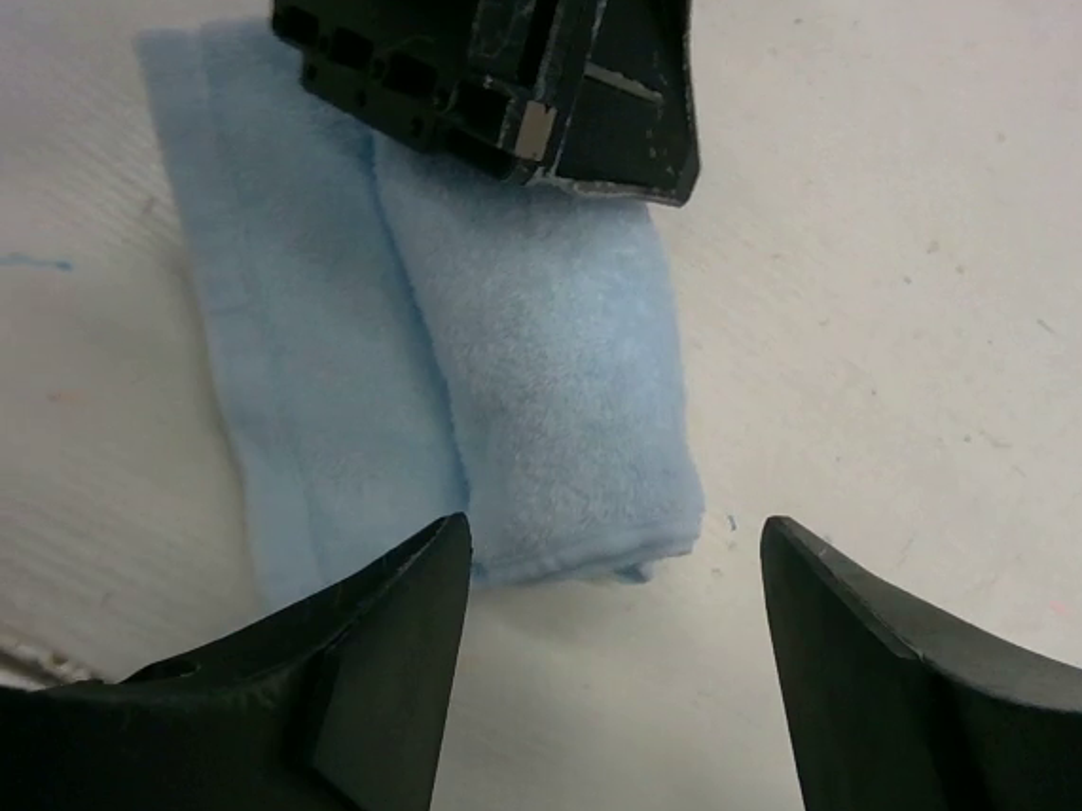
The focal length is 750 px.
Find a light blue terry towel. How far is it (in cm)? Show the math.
Pixel: (440, 340)
Edges: (209, 347), (660, 244)
Span in pixels = sqrt((660 - 209)^2 + (347 - 244)^2) = 463 px
Actual span: about 12.5 cm
Distance from the camera = focal length * actual span / span in pixels = 750 * 12.5 / 463 = 20.2 cm
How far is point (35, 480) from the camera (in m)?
0.190
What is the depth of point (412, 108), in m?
0.131
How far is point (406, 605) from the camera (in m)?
0.105
